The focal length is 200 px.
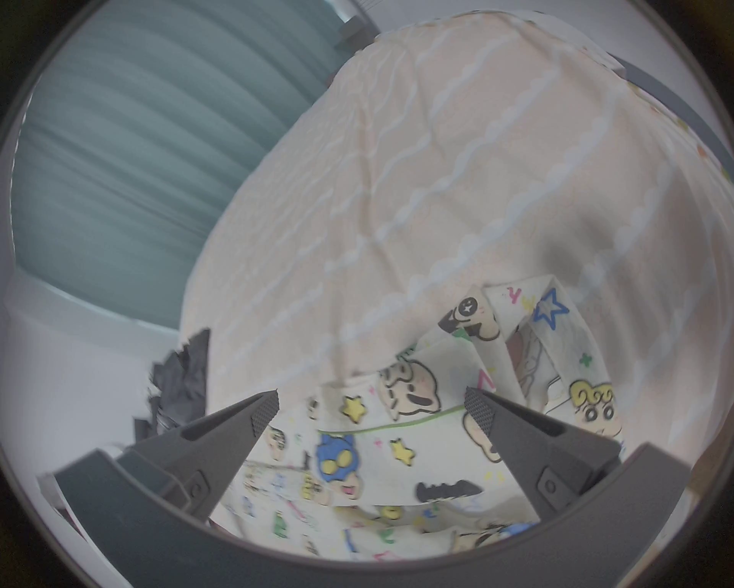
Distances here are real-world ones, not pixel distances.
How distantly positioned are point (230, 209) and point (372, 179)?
3.253ft

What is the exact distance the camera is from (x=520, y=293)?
4.18 inches

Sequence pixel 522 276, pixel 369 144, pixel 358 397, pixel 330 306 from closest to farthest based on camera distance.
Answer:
pixel 522 276 < pixel 358 397 < pixel 330 306 < pixel 369 144

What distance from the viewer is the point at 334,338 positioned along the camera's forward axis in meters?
0.203

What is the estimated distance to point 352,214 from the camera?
236 mm

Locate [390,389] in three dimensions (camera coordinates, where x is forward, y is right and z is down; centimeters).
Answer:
(12.3, 1.6, 6.3)

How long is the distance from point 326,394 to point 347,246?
157 millimetres

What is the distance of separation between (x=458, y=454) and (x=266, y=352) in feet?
0.912

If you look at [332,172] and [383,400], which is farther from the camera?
[332,172]

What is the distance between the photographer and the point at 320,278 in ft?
0.814

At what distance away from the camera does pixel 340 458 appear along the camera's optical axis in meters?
0.128

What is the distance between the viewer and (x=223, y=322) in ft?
1.409

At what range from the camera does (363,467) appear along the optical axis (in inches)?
4.81

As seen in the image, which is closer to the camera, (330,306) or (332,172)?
(330,306)

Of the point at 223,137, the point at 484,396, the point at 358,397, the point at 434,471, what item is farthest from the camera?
the point at 223,137

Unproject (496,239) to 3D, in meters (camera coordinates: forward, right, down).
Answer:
(0.137, 0.103, -0.043)

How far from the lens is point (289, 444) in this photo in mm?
200

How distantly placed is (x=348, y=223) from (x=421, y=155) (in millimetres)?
121

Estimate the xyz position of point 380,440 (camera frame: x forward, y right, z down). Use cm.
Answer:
(12.9, 1.1, 11.0)

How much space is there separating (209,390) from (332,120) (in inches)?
30.43

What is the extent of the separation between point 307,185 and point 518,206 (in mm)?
364

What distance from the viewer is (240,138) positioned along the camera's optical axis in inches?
36.40

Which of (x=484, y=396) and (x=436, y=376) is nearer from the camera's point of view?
(x=484, y=396)
